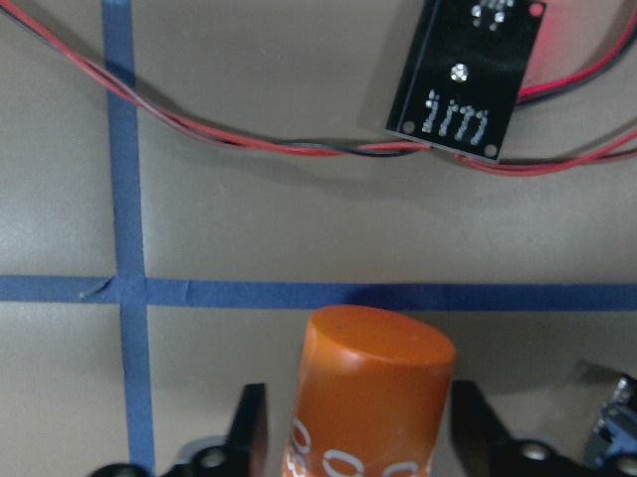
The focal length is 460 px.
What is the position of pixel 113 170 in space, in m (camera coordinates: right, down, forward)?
(-0.073, -0.025, 0.163)

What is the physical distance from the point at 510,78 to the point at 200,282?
4.86 inches

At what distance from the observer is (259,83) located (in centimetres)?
15.8

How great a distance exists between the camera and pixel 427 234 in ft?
0.537

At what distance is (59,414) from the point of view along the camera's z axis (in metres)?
0.177

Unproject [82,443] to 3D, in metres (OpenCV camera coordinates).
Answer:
(-0.093, 0.079, 0.179)

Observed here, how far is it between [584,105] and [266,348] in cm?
14.0

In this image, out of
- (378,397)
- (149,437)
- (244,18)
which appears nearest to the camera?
(378,397)

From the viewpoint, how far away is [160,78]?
158mm

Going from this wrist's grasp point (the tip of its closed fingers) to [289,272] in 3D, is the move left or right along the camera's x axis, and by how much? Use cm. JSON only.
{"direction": "left", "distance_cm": 2.4}

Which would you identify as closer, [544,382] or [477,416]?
[477,416]

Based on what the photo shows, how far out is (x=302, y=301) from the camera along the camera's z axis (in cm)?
16.9

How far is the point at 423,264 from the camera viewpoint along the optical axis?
16.5 centimetres

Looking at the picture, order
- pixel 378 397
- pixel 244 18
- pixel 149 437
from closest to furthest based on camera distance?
pixel 378 397
pixel 244 18
pixel 149 437

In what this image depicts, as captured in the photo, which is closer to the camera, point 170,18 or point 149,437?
point 170,18

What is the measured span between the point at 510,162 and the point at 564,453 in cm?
11.3

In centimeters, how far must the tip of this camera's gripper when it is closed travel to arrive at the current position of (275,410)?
3.4

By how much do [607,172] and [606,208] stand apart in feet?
0.041

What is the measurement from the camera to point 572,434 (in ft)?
0.570

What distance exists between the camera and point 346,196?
0.162 metres

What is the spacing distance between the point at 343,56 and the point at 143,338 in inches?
4.90

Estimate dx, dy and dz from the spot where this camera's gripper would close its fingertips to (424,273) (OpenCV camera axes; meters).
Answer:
(0.025, -0.045, 0.006)

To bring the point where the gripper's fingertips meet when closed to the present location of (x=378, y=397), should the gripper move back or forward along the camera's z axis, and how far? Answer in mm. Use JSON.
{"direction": "back", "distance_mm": 36}

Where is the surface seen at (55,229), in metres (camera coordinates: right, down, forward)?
(-0.096, -0.004, 0.166)

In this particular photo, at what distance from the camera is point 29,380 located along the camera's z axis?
0.576 ft

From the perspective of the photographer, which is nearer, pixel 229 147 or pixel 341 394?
pixel 341 394

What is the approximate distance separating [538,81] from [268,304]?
12.1 cm
